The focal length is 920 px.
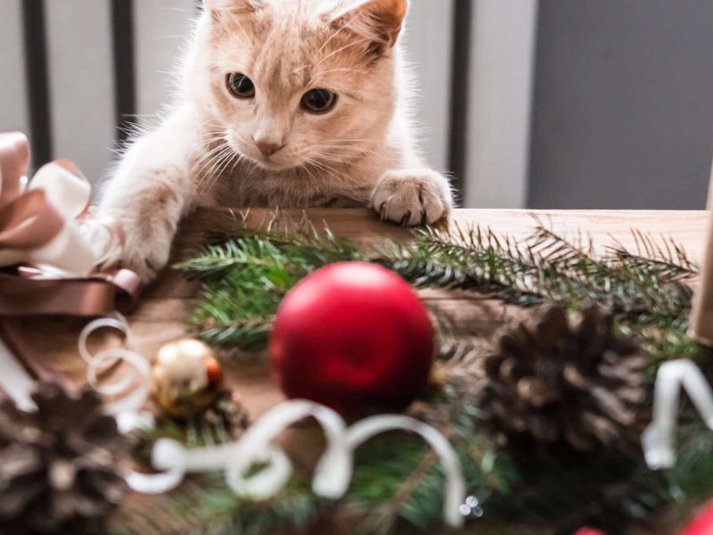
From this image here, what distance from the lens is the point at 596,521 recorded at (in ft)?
1.40

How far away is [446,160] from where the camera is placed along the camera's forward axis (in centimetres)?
160

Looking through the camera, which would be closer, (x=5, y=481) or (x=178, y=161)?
(x=5, y=481)

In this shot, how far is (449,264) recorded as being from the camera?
69 cm

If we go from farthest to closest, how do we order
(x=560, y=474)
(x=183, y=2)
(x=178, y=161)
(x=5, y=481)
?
(x=183, y=2) → (x=178, y=161) → (x=560, y=474) → (x=5, y=481)

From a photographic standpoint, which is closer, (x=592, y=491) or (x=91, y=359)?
(x=592, y=491)

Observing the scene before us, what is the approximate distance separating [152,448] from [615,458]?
0.23m

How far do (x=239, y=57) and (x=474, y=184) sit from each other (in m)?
0.69

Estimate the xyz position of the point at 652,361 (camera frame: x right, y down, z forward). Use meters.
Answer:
(0.17, 0.05, 0.55)

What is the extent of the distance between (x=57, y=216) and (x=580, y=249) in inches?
15.3

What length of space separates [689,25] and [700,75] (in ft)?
0.28

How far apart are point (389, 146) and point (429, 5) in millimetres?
512

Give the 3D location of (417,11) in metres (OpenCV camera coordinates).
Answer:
(0.10, -0.41, 1.50)

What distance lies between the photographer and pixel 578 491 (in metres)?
0.44

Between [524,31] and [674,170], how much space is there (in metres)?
0.38

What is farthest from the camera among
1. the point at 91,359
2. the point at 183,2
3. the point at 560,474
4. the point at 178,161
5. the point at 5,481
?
the point at 183,2

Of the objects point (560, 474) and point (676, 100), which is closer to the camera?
point (560, 474)

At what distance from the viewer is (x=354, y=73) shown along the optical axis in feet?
3.33

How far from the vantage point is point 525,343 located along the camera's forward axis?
469mm

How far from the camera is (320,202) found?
101cm

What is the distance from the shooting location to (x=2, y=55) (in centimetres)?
145

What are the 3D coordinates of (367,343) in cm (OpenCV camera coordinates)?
(1, 4, 48)

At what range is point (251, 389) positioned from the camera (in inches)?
21.8
